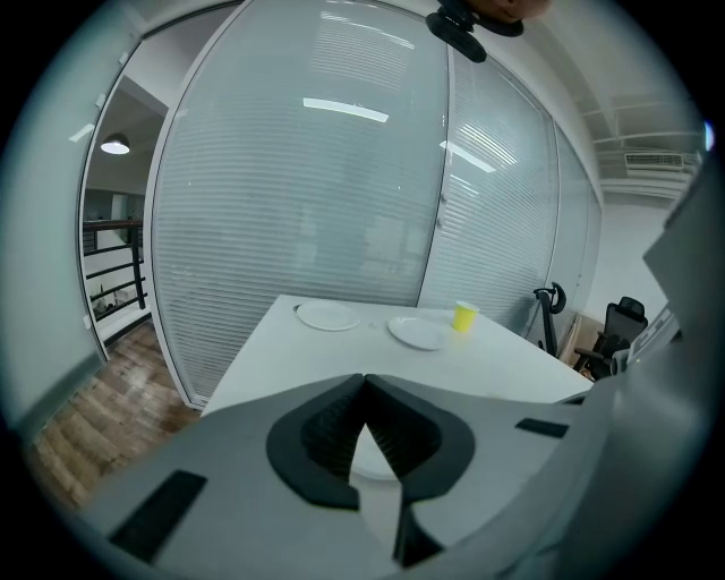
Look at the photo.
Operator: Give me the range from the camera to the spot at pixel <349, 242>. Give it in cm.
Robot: Maybe 54.1 cm.
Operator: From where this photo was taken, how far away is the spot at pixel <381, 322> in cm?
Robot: The spot at pixel <381, 322> sits about 42.7 cm away.
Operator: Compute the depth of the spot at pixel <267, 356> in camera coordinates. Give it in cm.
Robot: Maybe 23.3 cm.
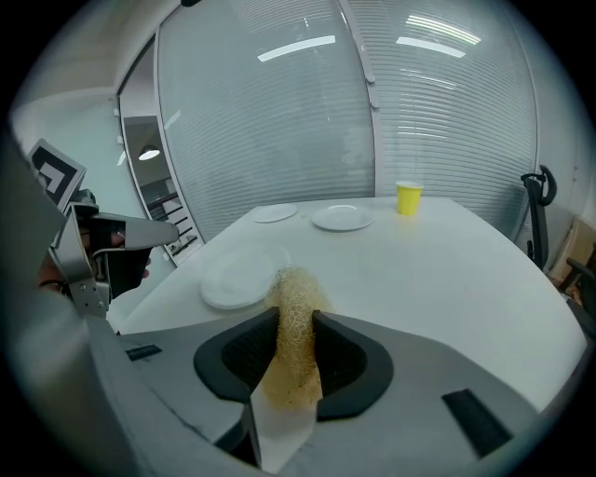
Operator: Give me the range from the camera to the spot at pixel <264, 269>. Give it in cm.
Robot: Maybe 22.3 cm.
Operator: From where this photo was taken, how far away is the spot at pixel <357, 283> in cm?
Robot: The spot at pixel <357, 283> sits about 17.1 cm away.
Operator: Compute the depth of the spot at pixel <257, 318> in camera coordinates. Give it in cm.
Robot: Maybe 8.7 cm.
